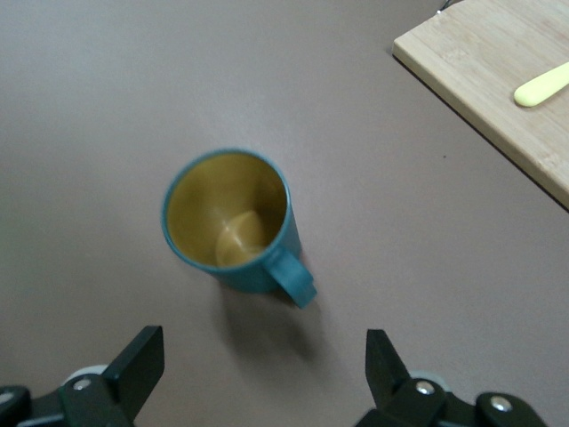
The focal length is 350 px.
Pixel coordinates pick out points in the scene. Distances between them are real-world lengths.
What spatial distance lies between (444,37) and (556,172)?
0.168m

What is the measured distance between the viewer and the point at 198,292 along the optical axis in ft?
0.955

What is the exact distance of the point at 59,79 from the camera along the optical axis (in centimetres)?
41.4

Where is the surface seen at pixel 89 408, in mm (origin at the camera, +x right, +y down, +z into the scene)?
(-52, 50, 89)

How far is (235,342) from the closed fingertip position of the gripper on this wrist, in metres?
0.118

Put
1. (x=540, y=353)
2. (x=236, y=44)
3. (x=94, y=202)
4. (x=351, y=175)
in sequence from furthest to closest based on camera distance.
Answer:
(x=236, y=44)
(x=94, y=202)
(x=351, y=175)
(x=540, y=353)

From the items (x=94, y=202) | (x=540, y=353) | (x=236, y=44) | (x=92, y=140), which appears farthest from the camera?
(x=236, y=44)

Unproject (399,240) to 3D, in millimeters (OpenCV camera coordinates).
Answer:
(93, 19, 286)

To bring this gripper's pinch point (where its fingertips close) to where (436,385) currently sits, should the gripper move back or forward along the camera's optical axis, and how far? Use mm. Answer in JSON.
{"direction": "back", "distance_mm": 60}

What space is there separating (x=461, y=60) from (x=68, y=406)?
38.4 cm

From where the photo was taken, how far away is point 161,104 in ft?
1.237

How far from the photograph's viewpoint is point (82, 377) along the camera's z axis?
0.347 feet

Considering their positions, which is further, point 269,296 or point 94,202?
point 94,202

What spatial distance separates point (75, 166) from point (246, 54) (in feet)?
0.730

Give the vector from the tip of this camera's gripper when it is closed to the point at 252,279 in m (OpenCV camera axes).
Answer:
(-0.013, -0.020, 0.067)

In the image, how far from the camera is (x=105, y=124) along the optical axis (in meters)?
0.376

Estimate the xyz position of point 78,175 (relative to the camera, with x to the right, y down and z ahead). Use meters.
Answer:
(-0.216, -0.043, 0.354)

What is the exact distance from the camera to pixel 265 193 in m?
0.273

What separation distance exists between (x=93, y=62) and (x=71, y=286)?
0.908 ft

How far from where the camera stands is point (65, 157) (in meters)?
0.366

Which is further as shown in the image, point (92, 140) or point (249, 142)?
point (92, 140)

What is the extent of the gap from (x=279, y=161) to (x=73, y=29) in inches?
13.87

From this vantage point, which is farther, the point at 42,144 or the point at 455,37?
the point at 42,144

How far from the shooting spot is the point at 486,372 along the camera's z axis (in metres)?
0.242

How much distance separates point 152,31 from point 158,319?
351 mm

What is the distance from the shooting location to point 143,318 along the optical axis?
0.288 metres

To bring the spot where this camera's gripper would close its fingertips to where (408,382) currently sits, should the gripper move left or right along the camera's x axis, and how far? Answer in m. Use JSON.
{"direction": "right", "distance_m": 0.049}
